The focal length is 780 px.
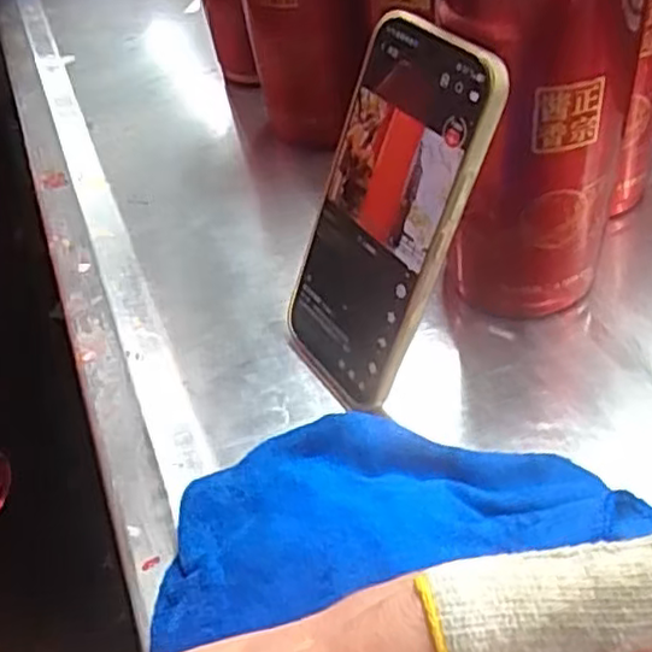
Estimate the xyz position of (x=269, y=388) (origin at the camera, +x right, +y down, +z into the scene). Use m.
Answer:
(-0.027, 0.030, 0.374)

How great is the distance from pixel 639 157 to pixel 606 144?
93 mm

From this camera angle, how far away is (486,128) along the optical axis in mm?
280

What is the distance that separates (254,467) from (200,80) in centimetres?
148.1

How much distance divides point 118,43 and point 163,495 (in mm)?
1463

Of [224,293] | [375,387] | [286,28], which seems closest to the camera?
[375,387]

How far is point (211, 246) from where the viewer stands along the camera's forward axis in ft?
1.521

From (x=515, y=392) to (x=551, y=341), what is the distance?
0.038 m

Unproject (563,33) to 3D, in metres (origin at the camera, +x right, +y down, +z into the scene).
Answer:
(0.089, -0.110, 0.285)

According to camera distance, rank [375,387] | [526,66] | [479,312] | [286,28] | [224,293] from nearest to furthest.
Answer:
[526,66]
[375,387]
[479,312]
[224,293]
[286,28]

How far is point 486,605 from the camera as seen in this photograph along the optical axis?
0.505 feet

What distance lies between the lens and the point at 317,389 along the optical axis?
36.8 cm

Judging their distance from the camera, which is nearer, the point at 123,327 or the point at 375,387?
the point at 375,387

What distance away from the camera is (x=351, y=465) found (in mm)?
313

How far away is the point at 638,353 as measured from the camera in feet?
1.163

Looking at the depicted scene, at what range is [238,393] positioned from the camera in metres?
0.377

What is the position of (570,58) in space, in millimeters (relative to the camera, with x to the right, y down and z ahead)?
(94, -103, 294)

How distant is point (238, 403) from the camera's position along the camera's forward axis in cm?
37.2

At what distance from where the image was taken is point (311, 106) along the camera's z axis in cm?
49.4

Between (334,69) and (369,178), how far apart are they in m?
0.165

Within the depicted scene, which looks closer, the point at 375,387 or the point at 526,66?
the point at 526,66

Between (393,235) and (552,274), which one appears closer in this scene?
(393,235)

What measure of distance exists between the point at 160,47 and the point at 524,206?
1437 millimetres
